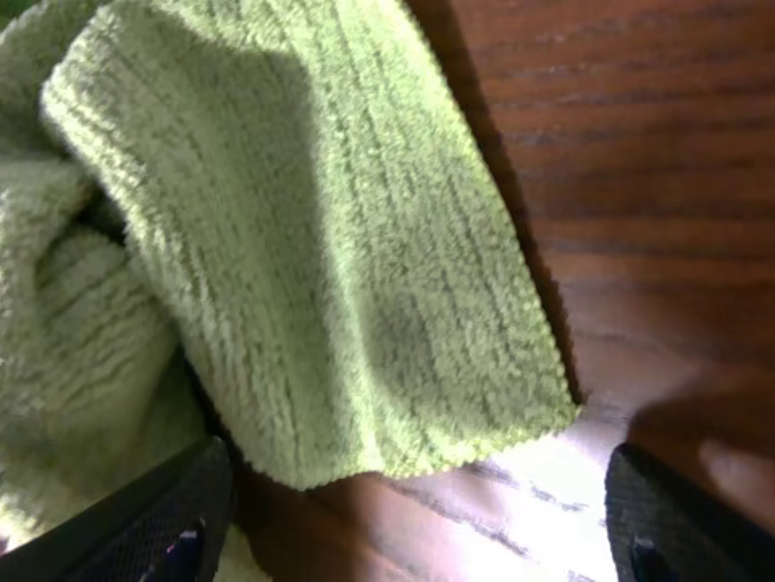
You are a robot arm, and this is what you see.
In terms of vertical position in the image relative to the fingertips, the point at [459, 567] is further down.
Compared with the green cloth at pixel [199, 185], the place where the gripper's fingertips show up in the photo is lower.
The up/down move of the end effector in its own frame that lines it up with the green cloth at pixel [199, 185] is 4.3 cm up.
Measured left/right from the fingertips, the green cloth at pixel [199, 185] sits 5.0 cm left.
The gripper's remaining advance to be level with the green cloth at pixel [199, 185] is 4.8 cm.
